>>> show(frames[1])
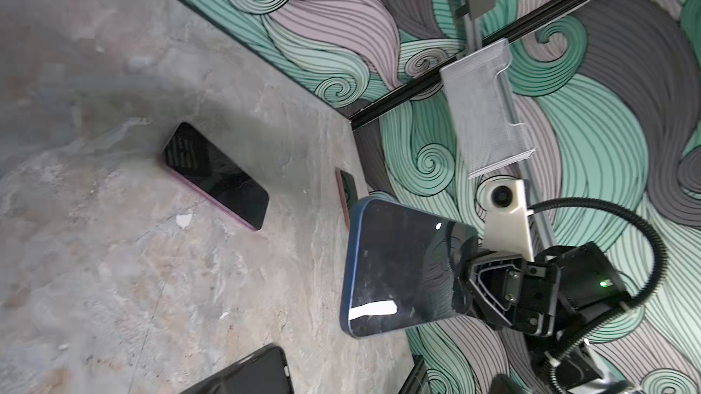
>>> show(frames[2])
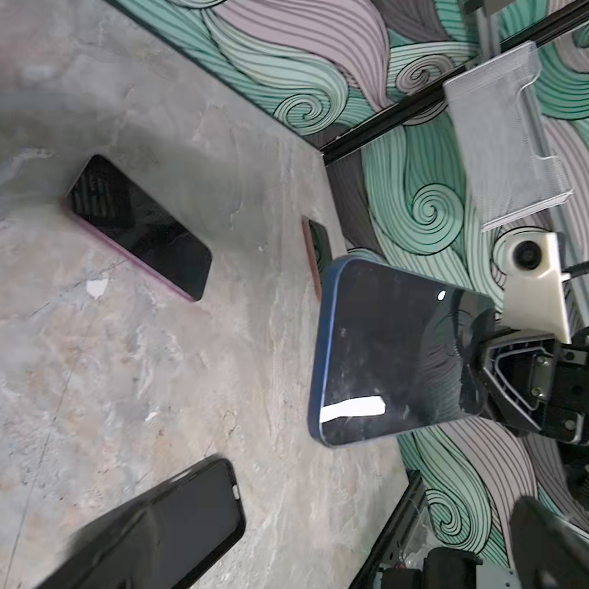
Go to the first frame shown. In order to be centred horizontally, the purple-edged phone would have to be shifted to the right.
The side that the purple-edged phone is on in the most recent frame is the left.
